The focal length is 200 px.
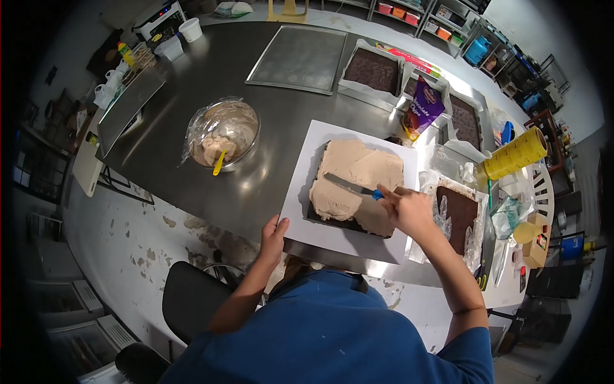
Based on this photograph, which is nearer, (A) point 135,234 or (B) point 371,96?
(B) point 371,96

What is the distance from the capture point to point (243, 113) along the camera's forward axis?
1.725 feet

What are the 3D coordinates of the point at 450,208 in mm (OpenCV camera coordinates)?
(442, 51, 521)

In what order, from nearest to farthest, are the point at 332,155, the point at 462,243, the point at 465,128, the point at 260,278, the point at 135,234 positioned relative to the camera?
the point at 260,278
the point at 332,155
the point at 462,243
the point at 465,128
the point at 135,234

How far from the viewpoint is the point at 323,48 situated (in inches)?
26.73

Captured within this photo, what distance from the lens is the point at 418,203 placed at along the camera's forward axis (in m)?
0.308

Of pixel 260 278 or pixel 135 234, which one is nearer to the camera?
pixel 260 278

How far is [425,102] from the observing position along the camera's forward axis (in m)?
0.459

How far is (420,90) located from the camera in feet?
1.506

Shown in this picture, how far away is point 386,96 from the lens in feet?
1.793

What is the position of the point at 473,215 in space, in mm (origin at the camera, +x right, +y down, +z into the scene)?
(562, 81, 513)

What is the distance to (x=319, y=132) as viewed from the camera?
1.568 ft

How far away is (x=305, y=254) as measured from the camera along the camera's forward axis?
605 mm

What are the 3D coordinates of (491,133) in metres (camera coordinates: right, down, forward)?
(0.873, -0.291, 0.629)

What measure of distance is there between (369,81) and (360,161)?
406 millimetres

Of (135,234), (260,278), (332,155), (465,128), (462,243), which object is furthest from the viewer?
(135,234)

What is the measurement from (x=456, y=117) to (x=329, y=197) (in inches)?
26.94

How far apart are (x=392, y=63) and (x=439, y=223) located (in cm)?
66.1

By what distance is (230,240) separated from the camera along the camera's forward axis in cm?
121.9

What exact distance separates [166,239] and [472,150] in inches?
76.51

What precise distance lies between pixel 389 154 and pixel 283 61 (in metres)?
0.577

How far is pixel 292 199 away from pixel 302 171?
0.224 feet
